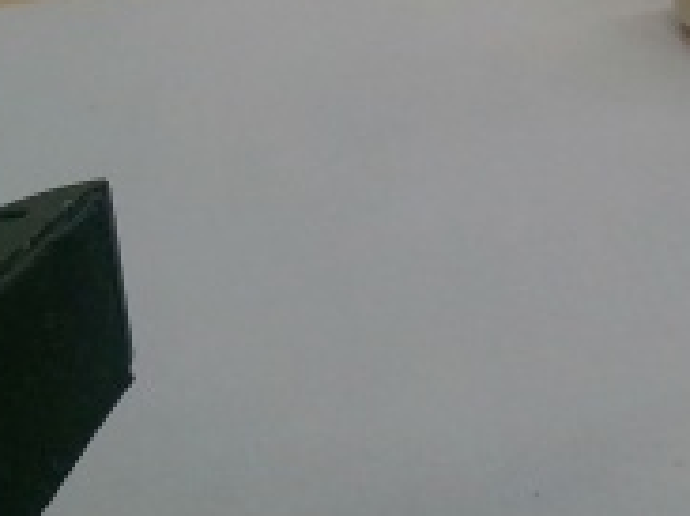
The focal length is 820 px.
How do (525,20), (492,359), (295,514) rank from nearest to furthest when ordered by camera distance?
(295,514), (492,359), (525,20)

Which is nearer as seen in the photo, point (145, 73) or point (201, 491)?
point (201, 491)

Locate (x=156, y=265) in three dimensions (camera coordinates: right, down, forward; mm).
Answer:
(-52, 2, 236)

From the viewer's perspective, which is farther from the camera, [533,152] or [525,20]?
[525,20]

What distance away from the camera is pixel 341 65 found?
338mm

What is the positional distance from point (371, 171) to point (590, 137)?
8.0cm

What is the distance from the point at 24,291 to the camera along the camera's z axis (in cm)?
7.6

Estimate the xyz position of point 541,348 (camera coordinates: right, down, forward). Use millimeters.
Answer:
(49, 22, 201)

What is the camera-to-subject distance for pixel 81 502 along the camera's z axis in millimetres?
175

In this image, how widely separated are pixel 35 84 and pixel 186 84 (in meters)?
0.060

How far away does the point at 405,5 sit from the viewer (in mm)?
391

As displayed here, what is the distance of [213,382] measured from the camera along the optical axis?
200 millimetres

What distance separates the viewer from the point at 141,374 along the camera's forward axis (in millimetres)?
203

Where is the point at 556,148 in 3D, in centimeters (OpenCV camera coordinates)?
(7.3, -3.8, 27.6)

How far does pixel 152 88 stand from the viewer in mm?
328

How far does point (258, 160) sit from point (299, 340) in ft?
0.299

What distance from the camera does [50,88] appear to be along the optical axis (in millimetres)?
332

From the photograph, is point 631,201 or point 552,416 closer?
point 552,416

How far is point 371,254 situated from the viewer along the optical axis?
235 millimetres

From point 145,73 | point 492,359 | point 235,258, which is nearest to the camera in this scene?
point 492,359

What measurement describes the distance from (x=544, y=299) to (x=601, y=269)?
0.021 m

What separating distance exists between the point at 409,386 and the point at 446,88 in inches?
6.24

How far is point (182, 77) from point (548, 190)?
16.1cm
